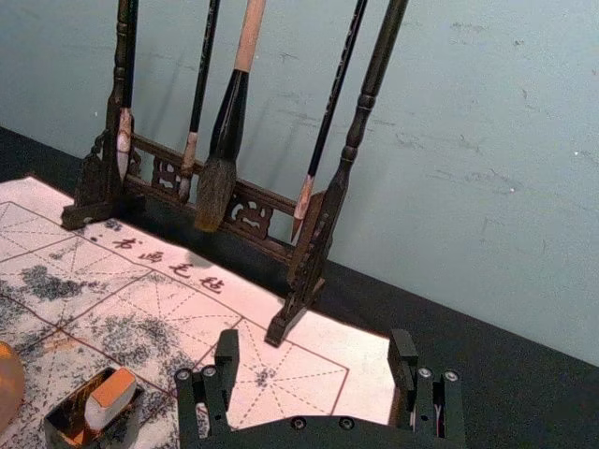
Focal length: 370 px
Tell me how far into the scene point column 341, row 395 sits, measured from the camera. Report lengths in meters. 0.276 m
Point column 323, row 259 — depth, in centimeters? 34.1 cm
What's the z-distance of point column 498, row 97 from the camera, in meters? 0.355 m
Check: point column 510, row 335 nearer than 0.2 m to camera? no
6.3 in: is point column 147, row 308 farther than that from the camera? yes
